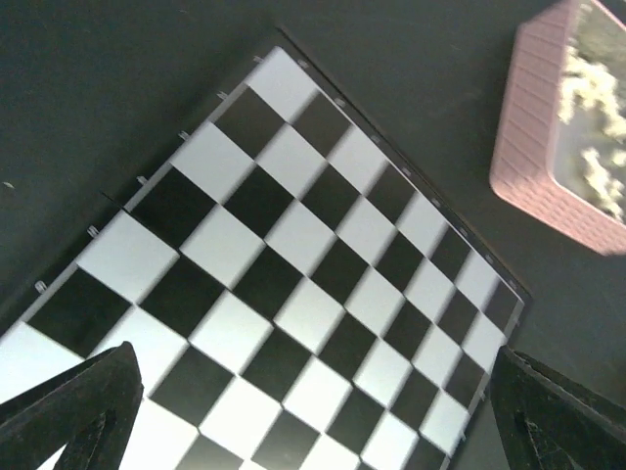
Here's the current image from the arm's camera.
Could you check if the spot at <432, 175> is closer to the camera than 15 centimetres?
no
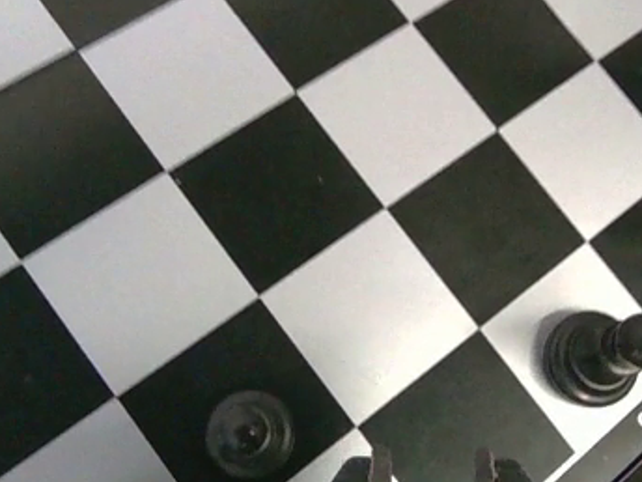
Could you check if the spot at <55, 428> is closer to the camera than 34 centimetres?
yes
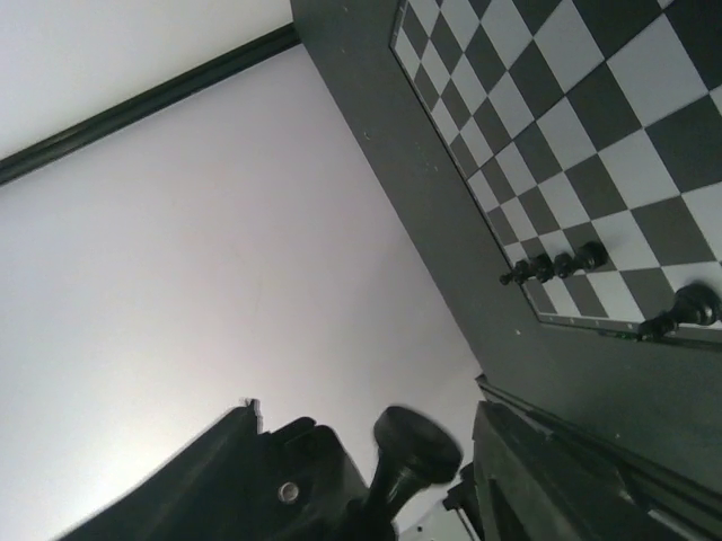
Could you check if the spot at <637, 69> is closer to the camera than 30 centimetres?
yes
